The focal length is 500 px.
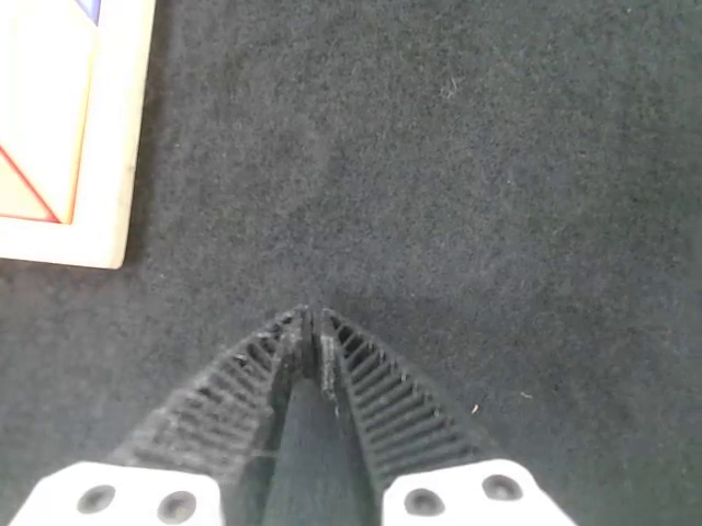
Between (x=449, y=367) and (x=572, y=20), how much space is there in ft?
0.338

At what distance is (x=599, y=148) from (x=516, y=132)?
0.93 inches

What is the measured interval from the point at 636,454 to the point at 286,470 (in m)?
0.094

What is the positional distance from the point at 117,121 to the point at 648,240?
0.145 metres

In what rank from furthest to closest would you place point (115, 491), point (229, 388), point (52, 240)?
point (52, 240) > point (229, 388) > point (115, 491)

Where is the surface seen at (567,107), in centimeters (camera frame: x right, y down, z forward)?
(6.2, -4.1, 13.9)

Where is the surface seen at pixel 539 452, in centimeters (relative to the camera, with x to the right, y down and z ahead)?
(5.2, 5.2, 13.3)

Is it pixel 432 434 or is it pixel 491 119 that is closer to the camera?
pixel 432 434

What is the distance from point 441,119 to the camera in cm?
13.7

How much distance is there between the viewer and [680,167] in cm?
13.9

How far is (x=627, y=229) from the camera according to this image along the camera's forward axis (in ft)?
0.450

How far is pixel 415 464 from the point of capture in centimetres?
8.1

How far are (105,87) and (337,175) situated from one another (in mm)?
63

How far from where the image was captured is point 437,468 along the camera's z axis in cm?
8.0

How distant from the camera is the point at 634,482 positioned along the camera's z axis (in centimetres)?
13.3

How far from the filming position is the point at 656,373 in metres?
0.135

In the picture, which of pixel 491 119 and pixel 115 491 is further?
pixel 491 119

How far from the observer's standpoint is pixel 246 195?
0.133 meters

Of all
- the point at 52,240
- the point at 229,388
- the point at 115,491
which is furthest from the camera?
the point at 52,240

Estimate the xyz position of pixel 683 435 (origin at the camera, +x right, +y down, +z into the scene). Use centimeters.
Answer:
(9.2, 4.9, 13.5)

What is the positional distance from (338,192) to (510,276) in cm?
5.2

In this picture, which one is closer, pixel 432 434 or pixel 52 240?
pixel 432 434

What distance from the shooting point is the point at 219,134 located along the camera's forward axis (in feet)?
0.438
